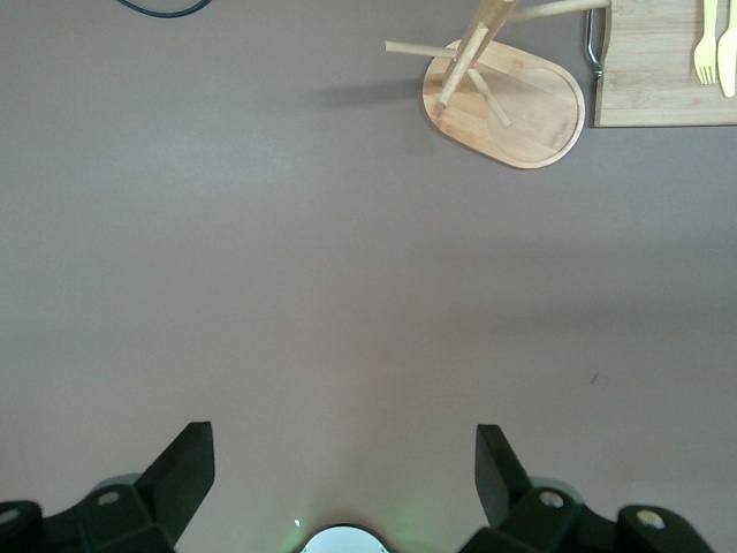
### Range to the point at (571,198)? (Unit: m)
0.613m

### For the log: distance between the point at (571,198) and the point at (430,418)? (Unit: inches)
14.9in

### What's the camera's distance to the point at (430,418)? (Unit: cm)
68.0cm

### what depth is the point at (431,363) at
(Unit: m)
0.664m

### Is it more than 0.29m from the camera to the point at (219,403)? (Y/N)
Y

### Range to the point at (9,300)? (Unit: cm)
66.1cm

